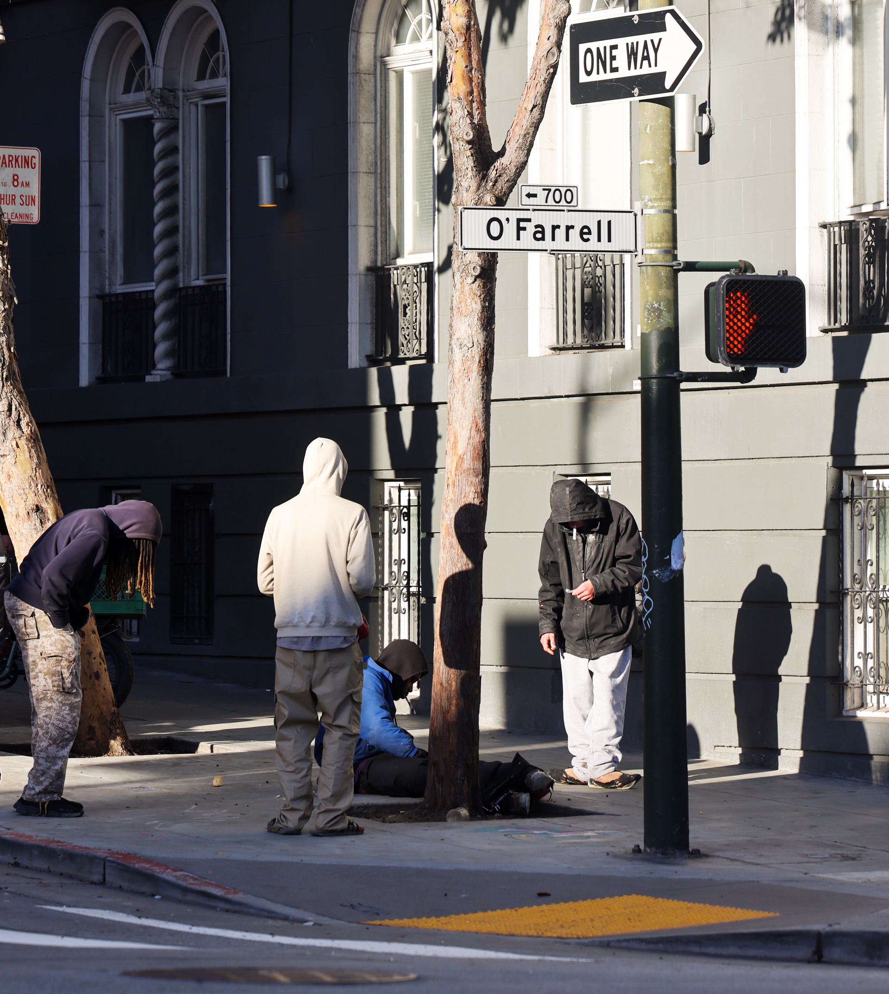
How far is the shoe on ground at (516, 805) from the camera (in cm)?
1789.1
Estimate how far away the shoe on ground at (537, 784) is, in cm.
1798.4
